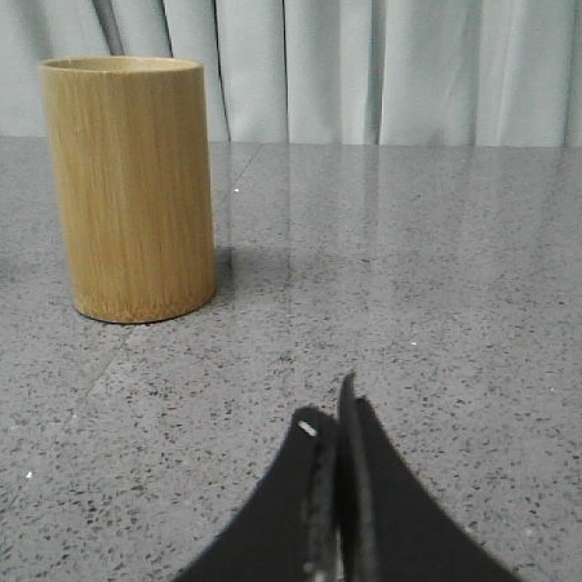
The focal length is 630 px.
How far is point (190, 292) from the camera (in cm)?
35.1
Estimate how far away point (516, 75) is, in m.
0.70
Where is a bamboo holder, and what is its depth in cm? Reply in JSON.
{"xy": [134, 190], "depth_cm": 31.4}
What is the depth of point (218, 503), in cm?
22.4
